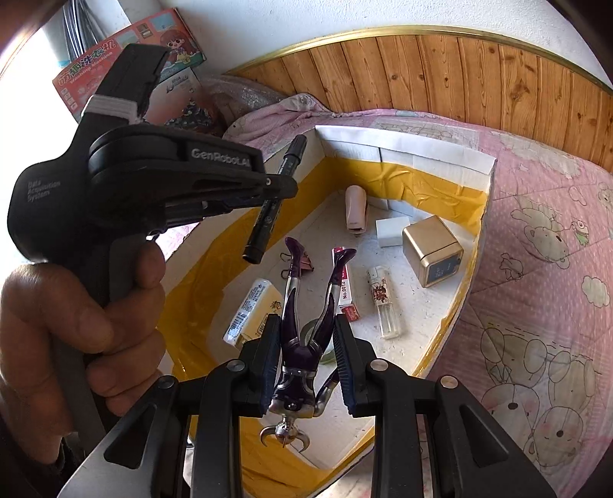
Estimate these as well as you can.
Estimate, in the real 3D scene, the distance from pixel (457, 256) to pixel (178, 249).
about 273 millimetres
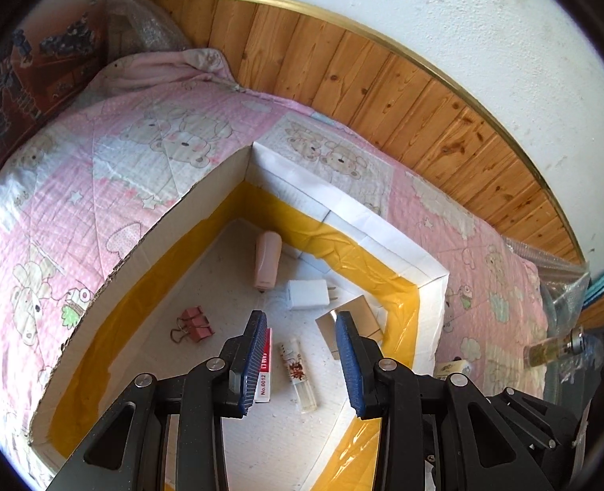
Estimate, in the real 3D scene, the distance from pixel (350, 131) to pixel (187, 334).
about 483 millimetres
